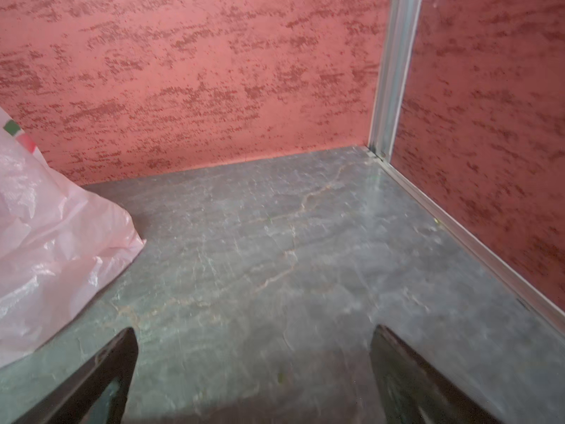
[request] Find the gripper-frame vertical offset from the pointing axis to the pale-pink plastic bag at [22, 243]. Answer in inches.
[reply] It's 1.4 inches down in the gripper's frame.
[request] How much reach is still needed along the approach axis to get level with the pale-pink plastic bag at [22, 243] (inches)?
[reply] The pale-pink plastic bag is 4.5 inches ahead.
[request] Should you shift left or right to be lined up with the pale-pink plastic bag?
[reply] The answer is left.
